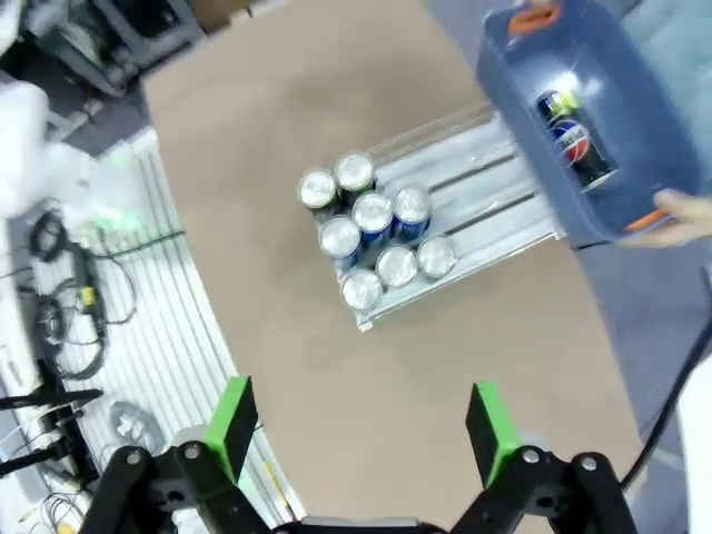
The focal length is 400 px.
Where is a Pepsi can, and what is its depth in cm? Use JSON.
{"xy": [412, 203], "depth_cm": 50.1}
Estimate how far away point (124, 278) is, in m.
0.82
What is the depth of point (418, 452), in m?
0.60
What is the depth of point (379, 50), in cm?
67.7
